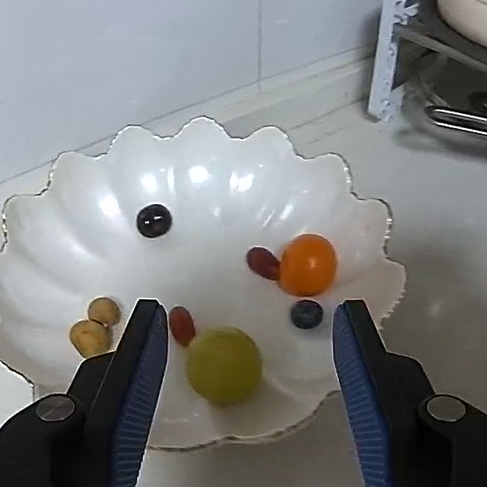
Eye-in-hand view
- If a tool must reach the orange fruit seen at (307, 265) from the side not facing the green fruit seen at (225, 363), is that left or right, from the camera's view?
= right
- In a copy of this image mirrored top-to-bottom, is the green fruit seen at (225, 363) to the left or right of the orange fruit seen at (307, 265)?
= left
